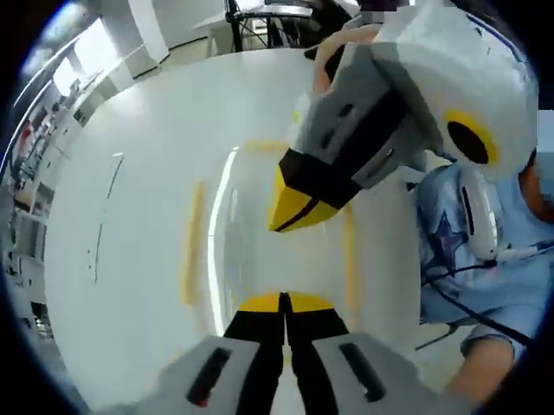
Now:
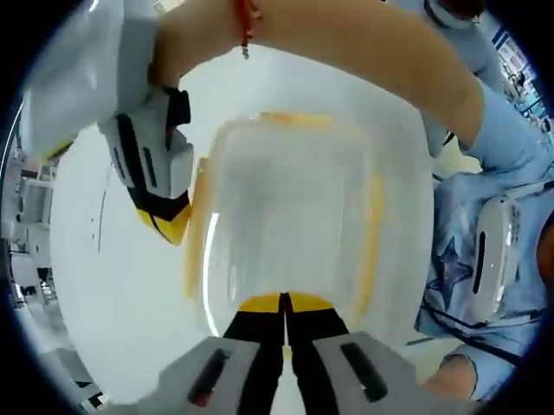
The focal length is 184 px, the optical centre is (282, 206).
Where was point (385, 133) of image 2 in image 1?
hidden
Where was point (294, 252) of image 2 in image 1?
[287, 258]
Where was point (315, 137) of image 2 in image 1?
hidden
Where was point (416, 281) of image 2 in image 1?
[409, 274]
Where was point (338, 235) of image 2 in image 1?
[325, 239]
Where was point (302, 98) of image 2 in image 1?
[283, 129]
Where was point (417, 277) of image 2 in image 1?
[409, 270]
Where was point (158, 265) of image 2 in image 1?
[159, 283]
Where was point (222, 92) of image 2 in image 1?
[214, 127]
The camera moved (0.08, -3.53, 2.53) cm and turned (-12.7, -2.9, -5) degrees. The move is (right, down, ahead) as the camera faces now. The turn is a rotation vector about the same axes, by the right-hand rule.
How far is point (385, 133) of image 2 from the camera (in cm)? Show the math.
Match in image 1: hidden, so can't triangulate
Depth ≈ 21.1 cm
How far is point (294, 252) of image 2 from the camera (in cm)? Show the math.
Match in image 1: (287, 258)
Lens distortion: small
With the camera's turn undone = (287, 258) rotated by (12.7, 2.9, 5) degrees = (293, 217)
Shift in y = 217 - 252 = -35 px
Pixels from centre = 217 - 206 = 11 px
Depth = (focal length * move down - pixels from centre * move ahead) / shift = (184 * (-3.53) - 11 * 2.53) / (-35) = (-649.52 - 27.83) / (-35) = -677.35 / (-35) = 19.4 cm
